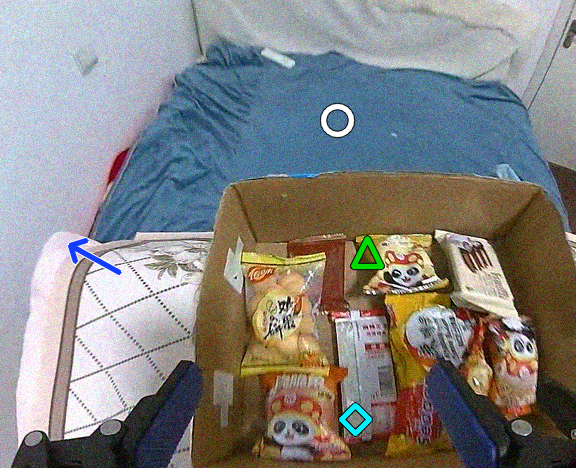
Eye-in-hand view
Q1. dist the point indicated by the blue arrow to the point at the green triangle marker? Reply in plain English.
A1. From the point indicated by the blue arrow to the point at the green triangle marker it is 39.6 cm.

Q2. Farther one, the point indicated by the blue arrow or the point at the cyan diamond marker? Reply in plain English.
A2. Between the point indicated by the blue arrow and the point at the cyan diamond marker, the greater distance from the camera belongs to the point indicated by the blue arrow.

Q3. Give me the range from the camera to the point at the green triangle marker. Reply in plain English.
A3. The point at the green triangle marker has a depth from the camera of 32.7 cm.

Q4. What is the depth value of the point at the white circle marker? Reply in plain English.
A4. The camera sees the point at the white circle marker at a depth of 96.6 cm.

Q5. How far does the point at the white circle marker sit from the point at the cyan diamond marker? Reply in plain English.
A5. The point at the white circle marker lies at a distance from the point at the cyan diamond marker of about 91.1 cm.

